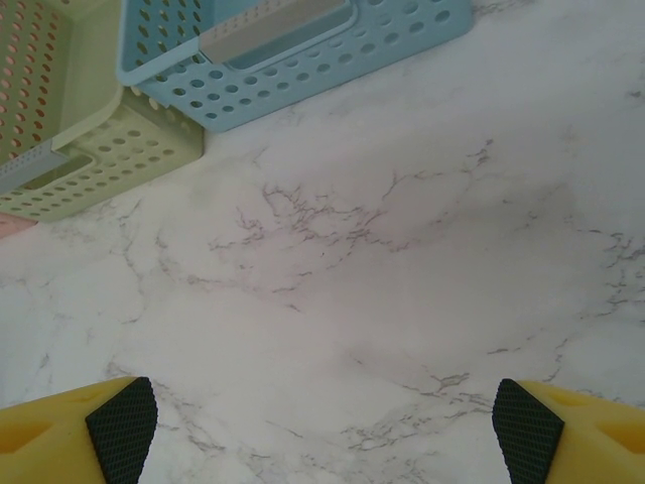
Query: Depth reading at the green basket at <84, 138>? No need to be exact.
Result: 0.26 metres
Query: Please state the horizontal and vertical adjustment that aligns the gripper's axis with the green basket at <84, 138>. No need to be exact.
Result: left 0.16 metres, then up 0.02 metres
Query: Which of these is nearer to the robot's fingertips: the blue basket at <182, 55> or the pink basket at <12, 224>?
Result: the blue basket
